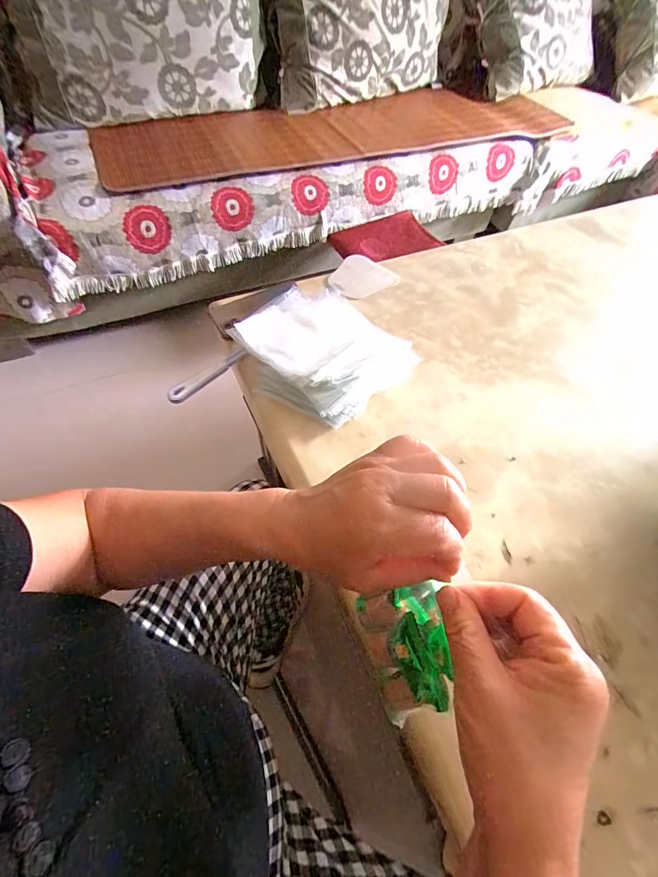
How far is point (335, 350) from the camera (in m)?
0.529
